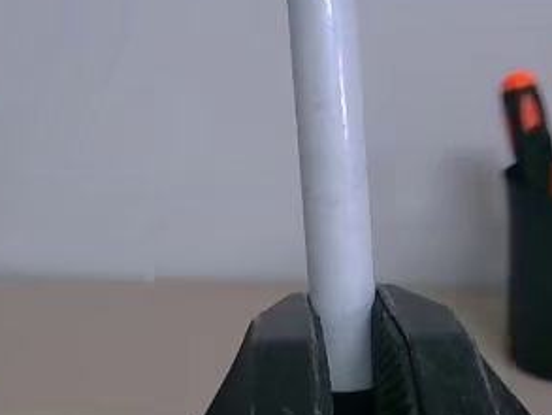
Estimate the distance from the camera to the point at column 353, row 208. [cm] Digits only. 9.4
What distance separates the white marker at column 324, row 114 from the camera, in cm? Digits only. 9.5
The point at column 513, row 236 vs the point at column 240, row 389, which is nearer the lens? point at column 240, row 389
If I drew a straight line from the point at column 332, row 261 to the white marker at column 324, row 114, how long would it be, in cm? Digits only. 1.9
